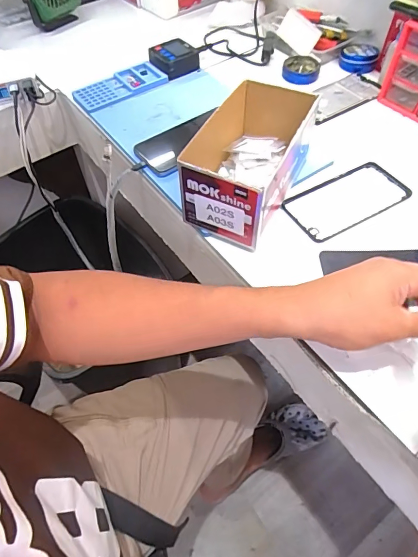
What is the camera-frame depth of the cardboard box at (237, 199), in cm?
45.1
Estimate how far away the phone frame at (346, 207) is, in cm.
47.9
